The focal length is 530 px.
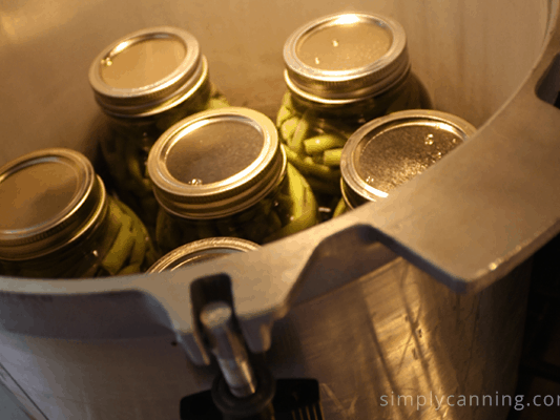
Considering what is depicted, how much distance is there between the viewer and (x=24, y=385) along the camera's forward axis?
0.25 meters

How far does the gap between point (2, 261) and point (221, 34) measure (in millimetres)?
278

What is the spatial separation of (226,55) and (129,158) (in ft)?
0.47

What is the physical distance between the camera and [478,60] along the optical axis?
347mm

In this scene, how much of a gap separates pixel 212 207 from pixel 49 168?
152mm

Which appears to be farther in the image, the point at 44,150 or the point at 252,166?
the point at 44,150

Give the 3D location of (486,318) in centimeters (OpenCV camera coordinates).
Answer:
(10, 5, 26)

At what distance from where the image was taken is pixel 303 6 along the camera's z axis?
18.6 inches

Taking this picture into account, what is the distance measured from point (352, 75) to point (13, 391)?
0.93 feet

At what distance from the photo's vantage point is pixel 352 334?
206 millimetres

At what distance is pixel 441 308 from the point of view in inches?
8.7

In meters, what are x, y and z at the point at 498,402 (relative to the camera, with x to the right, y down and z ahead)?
(0.14, 0.12, 0.34)

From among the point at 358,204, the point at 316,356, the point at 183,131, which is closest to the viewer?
the point at 316,356

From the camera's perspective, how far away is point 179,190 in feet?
1.15

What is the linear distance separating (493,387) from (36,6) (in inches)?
17.3

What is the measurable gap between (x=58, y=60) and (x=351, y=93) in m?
0.26

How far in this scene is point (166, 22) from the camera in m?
0.51

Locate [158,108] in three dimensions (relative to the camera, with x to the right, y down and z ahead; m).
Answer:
(-0.10, -0.08, 0.42)

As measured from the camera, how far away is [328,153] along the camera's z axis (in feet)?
1.27

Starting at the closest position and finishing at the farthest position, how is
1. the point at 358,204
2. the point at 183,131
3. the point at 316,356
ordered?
the point at 316,356
the point at 358,204
the point at 183,131

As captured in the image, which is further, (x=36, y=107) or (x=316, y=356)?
(x=36, y=107)

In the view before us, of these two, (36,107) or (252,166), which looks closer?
(252,166)

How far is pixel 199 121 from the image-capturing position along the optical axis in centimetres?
42
